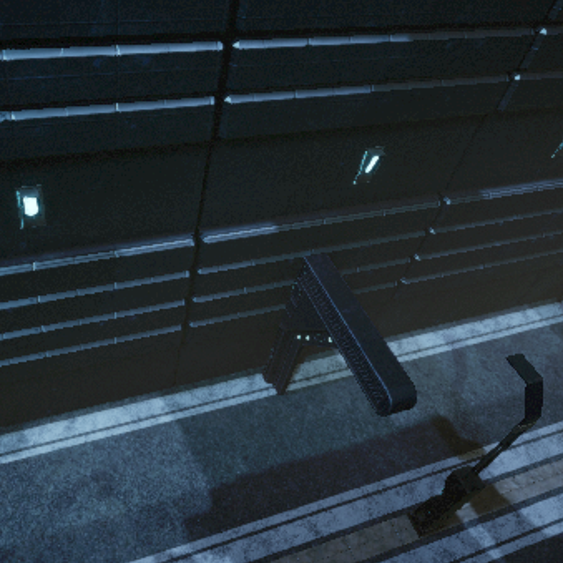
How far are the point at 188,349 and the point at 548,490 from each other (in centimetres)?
979

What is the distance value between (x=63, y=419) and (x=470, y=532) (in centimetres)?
1017

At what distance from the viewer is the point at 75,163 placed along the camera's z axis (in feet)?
26.2

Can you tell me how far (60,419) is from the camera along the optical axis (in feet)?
44.1

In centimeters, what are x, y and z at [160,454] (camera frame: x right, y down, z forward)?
(-310, 420, 1358)

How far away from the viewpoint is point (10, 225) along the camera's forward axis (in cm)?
835

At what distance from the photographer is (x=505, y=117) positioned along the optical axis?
38.5 feet

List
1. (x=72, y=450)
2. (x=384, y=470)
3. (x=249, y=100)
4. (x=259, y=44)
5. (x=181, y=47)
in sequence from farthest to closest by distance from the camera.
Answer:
1. (x=384, y=470)
2. (x=72, y=450)
3. (x=249, y=100)
4. (x=259, y=44)
5. (x=181, y=47)

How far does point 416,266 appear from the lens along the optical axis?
1460cm

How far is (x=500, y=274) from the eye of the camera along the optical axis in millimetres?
16980

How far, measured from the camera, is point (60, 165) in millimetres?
7889

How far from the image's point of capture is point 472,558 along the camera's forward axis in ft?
46.1

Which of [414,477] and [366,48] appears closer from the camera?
[366,48]

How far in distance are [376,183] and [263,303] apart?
3815 mm

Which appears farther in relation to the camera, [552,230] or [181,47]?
[552,230]

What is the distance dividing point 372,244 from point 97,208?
6.71 m

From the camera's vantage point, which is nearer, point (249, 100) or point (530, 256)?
point (249, 100)

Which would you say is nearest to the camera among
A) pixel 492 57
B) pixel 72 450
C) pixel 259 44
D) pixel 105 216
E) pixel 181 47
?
pixel 181 47

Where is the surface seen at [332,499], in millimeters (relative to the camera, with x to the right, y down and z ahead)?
(1073, 5097, 14046)

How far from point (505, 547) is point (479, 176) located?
340 inches

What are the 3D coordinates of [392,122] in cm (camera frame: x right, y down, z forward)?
(202, -303, 1011)

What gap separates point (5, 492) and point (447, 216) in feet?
39.8

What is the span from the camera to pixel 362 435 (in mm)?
15346
